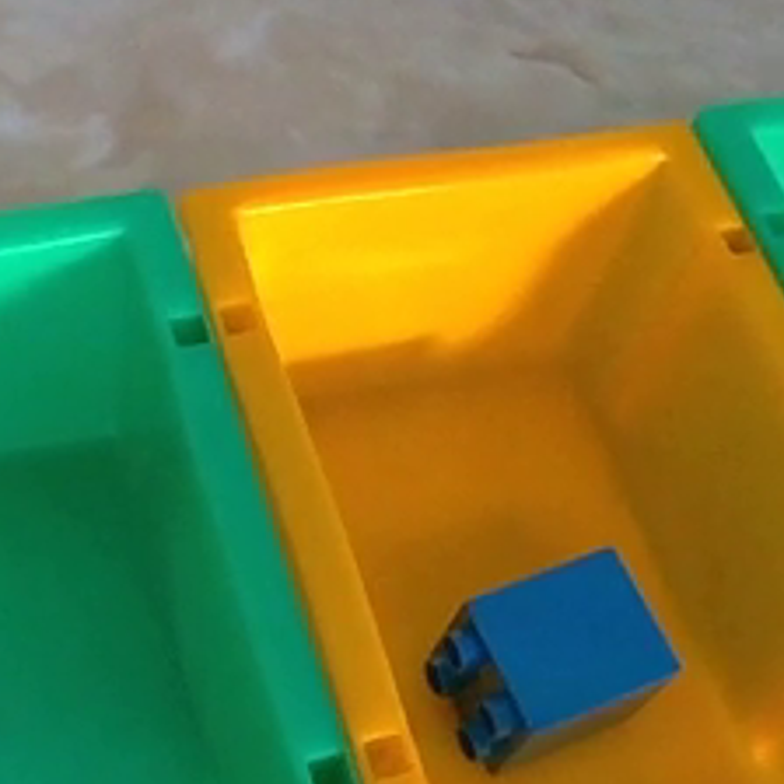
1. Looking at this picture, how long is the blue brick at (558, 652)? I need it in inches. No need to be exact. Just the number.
2
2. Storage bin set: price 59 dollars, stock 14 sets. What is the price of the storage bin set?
59 dollars
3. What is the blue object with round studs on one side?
A toy building brick
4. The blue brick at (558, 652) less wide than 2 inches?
yes
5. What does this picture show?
A toy brick lies in an open yellow-orange bin, with green bins on either side, on a mottled pale surface.
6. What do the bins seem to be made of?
They seem to be made of plastic.
